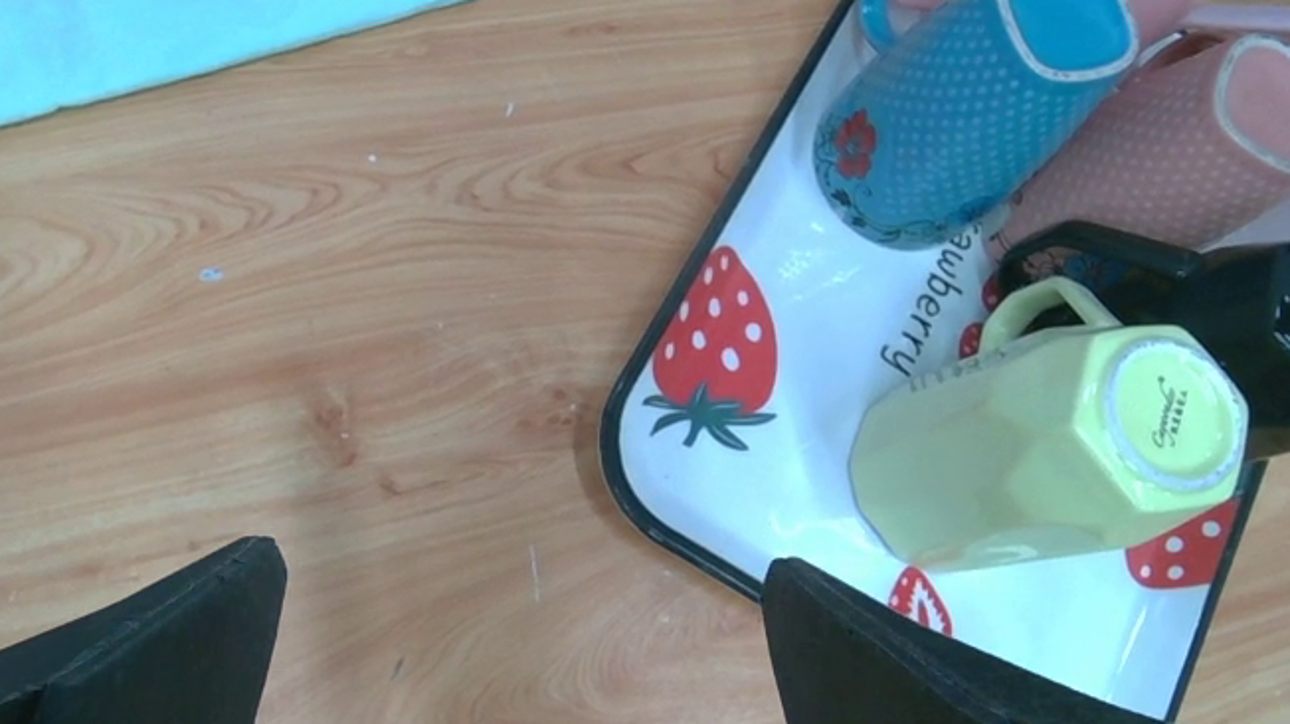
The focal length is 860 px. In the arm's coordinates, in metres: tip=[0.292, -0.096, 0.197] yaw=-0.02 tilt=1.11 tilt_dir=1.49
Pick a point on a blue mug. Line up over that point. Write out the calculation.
Blue mug: at (956, 113)
Spot straight below the gripper: (459, 616)
Error right in the picture ≈ 0.169 m
Error up in the picture ≈ 0.180 m
Picture right, in the arm's axes = (cos(yaw), sin(yaw)) = (cos(-0.02), sin(-0.02)) = (1.000, -0.020)
Picture up, in the arm's axes = (-sin(yaw), cos(yaw)) = (0.020, 1.000)
Move = error right × picture right + error up × picture up = 0.169 × (1.000, -0.020) + 0.180 × (0.020, 1.000) = (0.173, 0.177) m
Goal = tip + move = (0.292, -0.096) + (0.173, 0.177) = (0.465, 0.081) m
Distance to move = √(0.173² + 0.177²) = 0.248 m
Already lined up (within 0.02 m)? 0.248 ≥ 0.02, so no
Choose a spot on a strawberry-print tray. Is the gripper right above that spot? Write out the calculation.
Strawberry-print tray: at (810, 315)
Spot straight below the gripper: (459, 616)
Error right in the picture ≈ 0.146 m
Error up in the picture ≈ 0.132 m
Picture right, in the arm's axes = (cos(yaw), sin(yaw)) = (cos(-0.02), sin(-0.02)) = (1.000, -0.020)
Picture up, in the arm's axes = (-sin(yaw), cos(yaw)) = (0.020, 1.000)
Move = error right × picture right + error up × picture up = 0.146 × (1.000, -0.020) + 0.132 × (0.020, 1.000) = (0.149, 0.129) m
Goal = tip + move = (0.292, -0.096) + (0.149, 0.129) = (0.441, 0.033) m
Distance to move = √(0.149² + 0.129²) = 0.197 m
Lined up (within 0.02 m)? 0.197 ≥ 0.02, so no
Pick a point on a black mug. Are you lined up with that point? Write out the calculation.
Black mug: at (1253, 295)
Spot straight below the gripper: (459, 616)
Error right in the picture ≈ 0.253 m
Error up in the picture ≈ 0.106 m
Picture right, in the arm's axes = (cos(yaw), sin(yaw)) = (cos(-0.02), sin(-0.02)) = (1.000, -0.020)
Picture up, in the arm's axes = (-sin(yaw), cos(yaw)) = (0.020, 1.000)
Move = error right × picture right + error up × picture up = 0.253 × (1.000, -0.020) + 0.106 × (0.020, 1.000) = (0.255, 0.101) m
Goal = tip + move = (0.292, -0.096) + (0.255, 0.101) = (0.547, 0.005) m
Distance to move = √(0.255² + 0.101²) = 0.274 m
Lined up (within 0.02 m)? 0.274 ≥ 0.02, so no
